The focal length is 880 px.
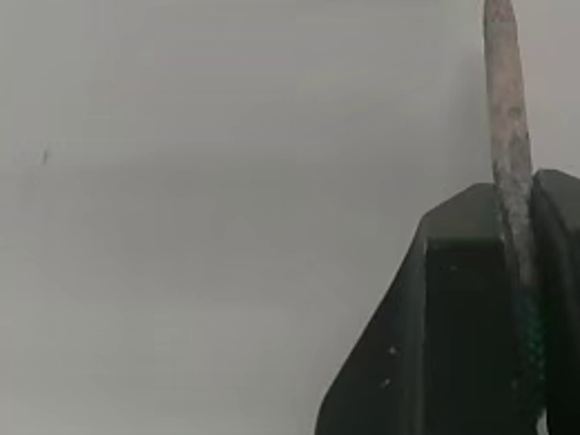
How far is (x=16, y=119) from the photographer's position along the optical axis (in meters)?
0.147

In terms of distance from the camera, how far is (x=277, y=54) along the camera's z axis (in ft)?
0.468

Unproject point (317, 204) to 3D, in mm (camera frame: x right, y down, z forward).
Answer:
(4, -2, 130)

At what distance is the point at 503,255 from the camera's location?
7.5 centimetres

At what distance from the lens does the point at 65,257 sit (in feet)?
0.443

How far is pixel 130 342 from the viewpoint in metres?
0.127

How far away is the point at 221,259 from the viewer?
13.0cm

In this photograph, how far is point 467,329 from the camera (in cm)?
6.8

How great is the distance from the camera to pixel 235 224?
131 millimetres

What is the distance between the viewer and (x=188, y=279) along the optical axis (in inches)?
5.09
